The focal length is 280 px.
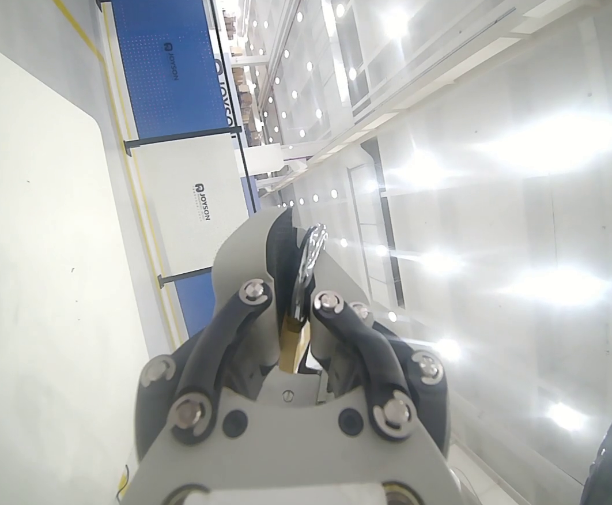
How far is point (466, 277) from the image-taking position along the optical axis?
167.53 inches

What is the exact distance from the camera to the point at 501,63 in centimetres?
289.7

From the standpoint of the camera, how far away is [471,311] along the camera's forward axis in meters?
4.36

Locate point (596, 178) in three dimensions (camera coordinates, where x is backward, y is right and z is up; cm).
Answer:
(-245.9, 282.1, 69.8)

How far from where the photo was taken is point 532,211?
3.11 metres

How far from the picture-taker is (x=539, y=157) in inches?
113.19

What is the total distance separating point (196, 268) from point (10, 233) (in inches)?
113.37

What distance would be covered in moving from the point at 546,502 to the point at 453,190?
4894 millimetres

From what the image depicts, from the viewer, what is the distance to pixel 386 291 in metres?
6.22

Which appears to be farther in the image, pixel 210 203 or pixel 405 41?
pixel 405 41

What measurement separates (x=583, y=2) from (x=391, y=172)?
10.839ft

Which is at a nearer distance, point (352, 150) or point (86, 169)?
point (86, 169)

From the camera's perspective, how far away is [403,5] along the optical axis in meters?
3.67

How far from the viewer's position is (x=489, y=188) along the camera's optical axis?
350.6cm

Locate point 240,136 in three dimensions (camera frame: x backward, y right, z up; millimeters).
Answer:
(-2866, -709, 1239)

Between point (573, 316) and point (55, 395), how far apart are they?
14.255ft

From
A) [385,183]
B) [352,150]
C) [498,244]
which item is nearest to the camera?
[498,244]

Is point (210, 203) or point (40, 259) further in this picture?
point (210, 203)

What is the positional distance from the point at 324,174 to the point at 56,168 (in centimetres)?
699.2

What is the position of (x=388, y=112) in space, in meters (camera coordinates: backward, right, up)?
(-4.212, 1.306, 2.223)

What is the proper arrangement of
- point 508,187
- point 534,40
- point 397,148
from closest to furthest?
point 534,40, point 508,187, point 397,148

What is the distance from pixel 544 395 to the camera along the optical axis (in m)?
3.59

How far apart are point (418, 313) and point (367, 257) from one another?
5.523 ft
